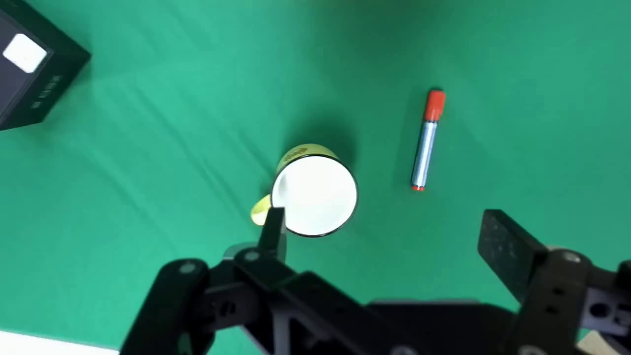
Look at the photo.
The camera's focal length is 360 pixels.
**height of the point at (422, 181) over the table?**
~17 mm.

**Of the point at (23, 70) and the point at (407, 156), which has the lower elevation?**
The point at (407, 156).

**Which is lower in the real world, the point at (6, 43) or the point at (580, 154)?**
The point at (580, 154).

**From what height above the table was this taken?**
~453 mm.

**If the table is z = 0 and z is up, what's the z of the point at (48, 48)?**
~72 mm.

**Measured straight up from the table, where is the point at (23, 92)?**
~75 mm.

